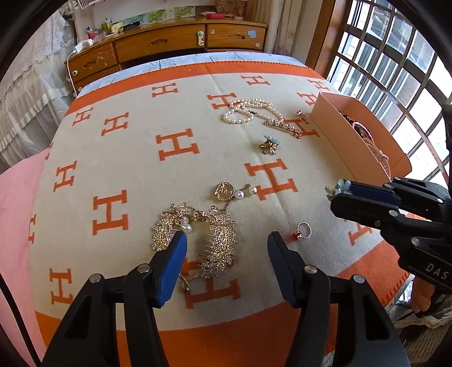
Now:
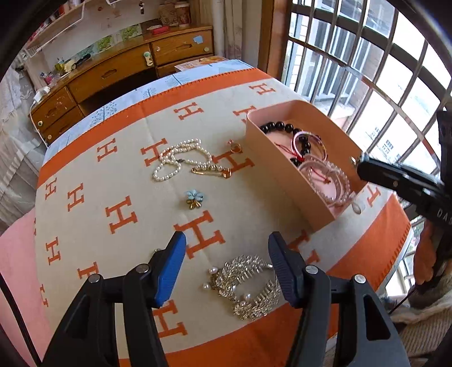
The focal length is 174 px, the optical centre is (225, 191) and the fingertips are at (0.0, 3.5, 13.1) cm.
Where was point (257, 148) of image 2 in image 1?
[325, 122]
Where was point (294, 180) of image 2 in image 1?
[358, 152]
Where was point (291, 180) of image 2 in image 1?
[355, 152]
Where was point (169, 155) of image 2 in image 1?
[240, 105]
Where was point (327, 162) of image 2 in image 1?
[379, 149]
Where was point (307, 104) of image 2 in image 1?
[362, 103]
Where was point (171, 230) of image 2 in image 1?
[241, 168]
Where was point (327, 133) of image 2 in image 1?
[375, 131]
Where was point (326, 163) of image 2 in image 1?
[379, 149]
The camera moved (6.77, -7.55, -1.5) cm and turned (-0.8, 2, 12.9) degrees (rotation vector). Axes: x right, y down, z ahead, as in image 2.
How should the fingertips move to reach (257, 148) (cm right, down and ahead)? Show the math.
In image 1: (325, 122)
Lens distortion: too large to triangulate
Estimated depth ~ 23.2 cm
Right of the camera ~ 4.5 cm
Down from the camera ~ -5.9 cm
From the fingertips = (right, down, depth) - fingertips = (4.5, -5.9, 23.2) - (0.0, 3.5, 13.1) = (4.5, -9.4, 10.1) cm
Between the fingers? no
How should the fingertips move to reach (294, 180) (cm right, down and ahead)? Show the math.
In image 1: (358, 152)
Lens distortion: too large to triangulate
Estimated depth ~ 18.8 cm
Right of the camera ~ 7.9 cm
Down from the camera ~ -1.3 cm
From the fingertips = (right, down, depth) - fingertips = (7.9, -1.3, 18.8) - (0.0, 3.5, 13.1) = (7.9, -4.8, 5.7) cm
Between the fingers? no
